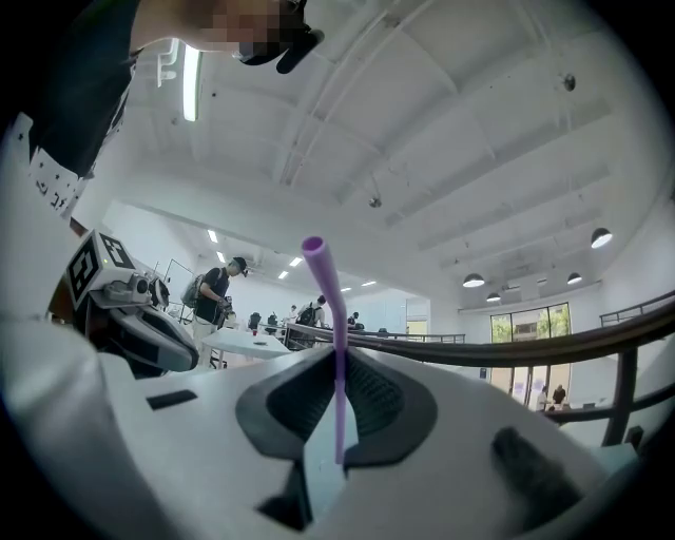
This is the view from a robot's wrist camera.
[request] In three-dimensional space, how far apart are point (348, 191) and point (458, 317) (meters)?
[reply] around 6.043 m
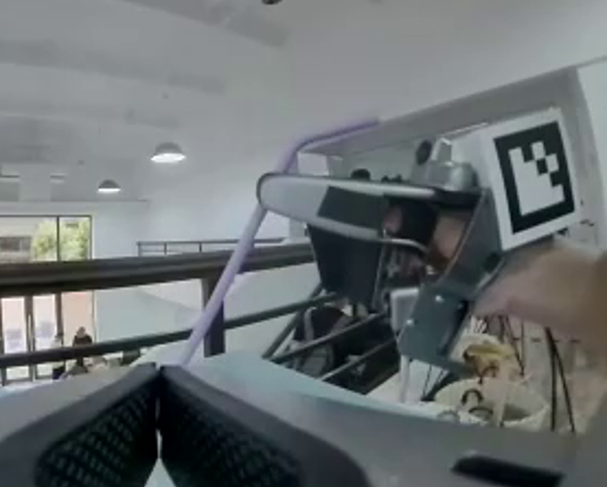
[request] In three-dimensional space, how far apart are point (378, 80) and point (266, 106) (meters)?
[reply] around 1.835 m
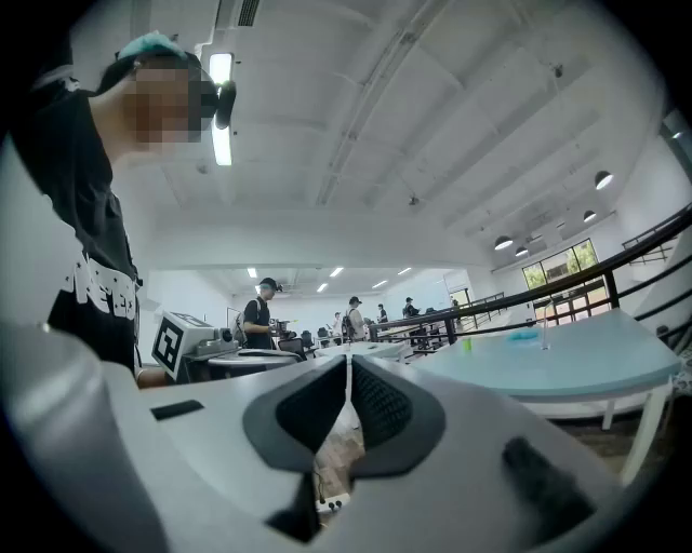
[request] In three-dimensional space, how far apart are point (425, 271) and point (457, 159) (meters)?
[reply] around 3.729 m
